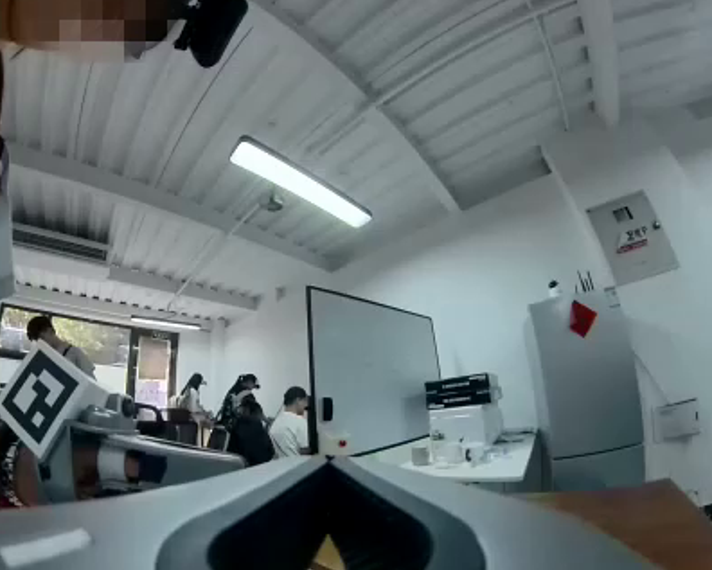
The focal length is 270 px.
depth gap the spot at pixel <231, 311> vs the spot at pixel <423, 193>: 195 centimetres
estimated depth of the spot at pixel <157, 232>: 254 centimetres
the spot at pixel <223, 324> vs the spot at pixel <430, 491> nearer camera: the spot at pixel <430, 491>
